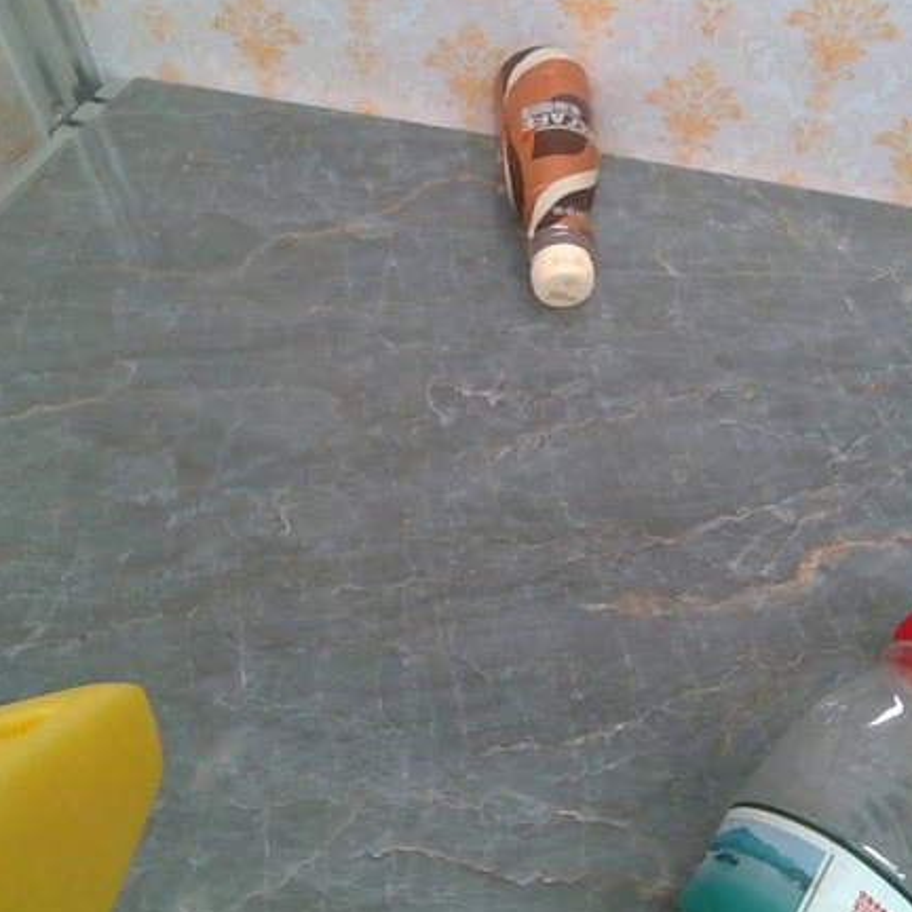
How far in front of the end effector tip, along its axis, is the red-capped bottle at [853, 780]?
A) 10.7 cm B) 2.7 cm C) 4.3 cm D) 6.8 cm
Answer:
A)
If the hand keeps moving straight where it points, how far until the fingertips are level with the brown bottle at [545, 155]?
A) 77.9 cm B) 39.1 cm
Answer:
B)
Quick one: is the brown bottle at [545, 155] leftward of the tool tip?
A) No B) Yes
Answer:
B)
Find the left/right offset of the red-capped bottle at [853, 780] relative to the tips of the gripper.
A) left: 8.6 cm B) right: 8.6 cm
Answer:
B)
